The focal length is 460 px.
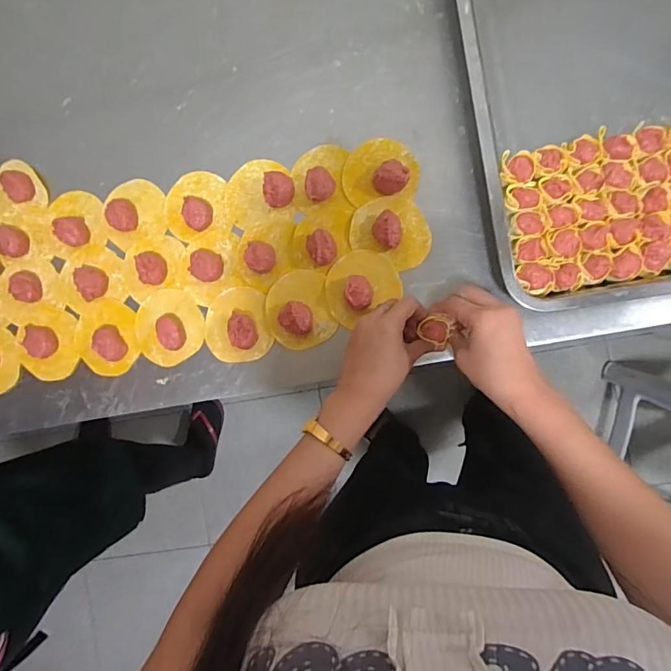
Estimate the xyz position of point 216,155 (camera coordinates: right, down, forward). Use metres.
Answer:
(-0.139, -0.210, 0.532)

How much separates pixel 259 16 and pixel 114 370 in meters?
0.44

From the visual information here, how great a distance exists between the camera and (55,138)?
54.2 cm

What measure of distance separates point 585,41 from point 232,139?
0.41 m

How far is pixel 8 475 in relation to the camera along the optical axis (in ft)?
1.97

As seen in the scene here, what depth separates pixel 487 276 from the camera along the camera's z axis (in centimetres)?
48.2

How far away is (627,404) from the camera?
3.541 feet

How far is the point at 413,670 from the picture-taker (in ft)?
0.60

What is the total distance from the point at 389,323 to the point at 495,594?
252mm

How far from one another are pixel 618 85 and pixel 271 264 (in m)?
0.42

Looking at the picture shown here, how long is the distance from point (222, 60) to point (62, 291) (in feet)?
1.07

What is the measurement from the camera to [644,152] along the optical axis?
44.5 cm

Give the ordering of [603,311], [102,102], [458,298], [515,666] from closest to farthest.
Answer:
[515,666] → [458,298] → [603,311] → [102,102]

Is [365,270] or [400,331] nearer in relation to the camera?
[400,331]

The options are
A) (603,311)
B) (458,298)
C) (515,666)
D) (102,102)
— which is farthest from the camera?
(102,102)

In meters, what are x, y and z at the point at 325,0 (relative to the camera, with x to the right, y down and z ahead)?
(-0.011, -0.375, 0.509)

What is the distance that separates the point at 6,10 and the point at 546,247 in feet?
2.23

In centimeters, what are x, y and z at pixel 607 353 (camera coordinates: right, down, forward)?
(72.4, 4.7, 121.1)

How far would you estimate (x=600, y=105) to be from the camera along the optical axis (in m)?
0.49

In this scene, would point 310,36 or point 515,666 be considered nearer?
point 515,666

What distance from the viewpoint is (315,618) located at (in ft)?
0.70

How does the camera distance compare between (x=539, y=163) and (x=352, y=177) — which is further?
(x=352, y=177)

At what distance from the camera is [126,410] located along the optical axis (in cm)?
52.7
